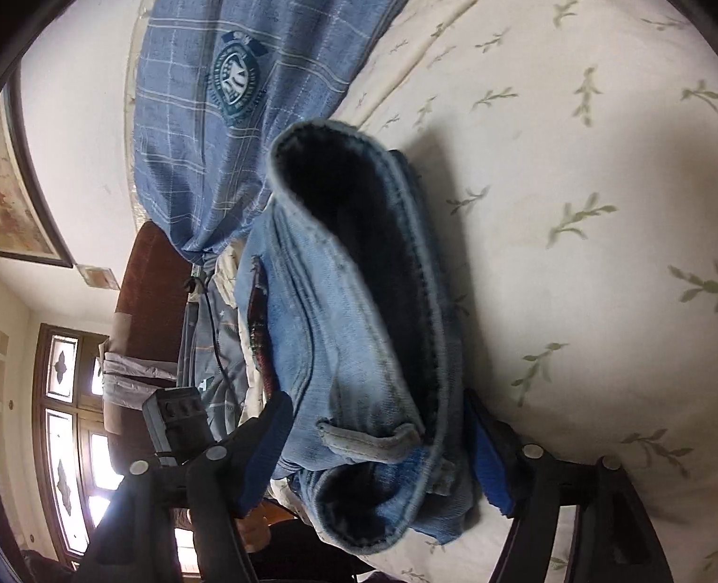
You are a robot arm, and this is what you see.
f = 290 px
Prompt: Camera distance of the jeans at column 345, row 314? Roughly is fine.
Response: roughly 102 millimeters

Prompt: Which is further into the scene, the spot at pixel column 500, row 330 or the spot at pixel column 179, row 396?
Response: the spot at pixel column 179, row 396

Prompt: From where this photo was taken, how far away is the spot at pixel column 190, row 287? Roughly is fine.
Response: roughly 718 millimeters

